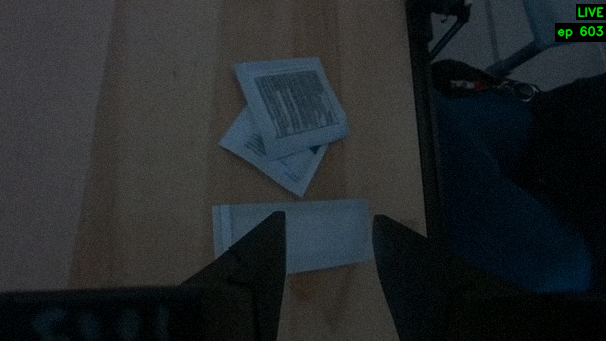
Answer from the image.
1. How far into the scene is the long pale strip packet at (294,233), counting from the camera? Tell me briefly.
15.6cm, roughly.
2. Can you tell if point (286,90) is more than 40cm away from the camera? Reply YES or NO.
NO
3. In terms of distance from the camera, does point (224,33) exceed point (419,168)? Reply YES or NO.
NO
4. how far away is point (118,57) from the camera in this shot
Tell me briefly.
Roughly 13.6cm.
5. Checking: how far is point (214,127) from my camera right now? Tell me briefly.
About 14.9cm from the camera.
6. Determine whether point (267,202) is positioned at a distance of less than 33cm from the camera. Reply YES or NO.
YES
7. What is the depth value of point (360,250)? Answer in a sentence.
I'd say 17.3cm.
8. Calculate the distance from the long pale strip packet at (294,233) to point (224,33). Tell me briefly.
11.2cm
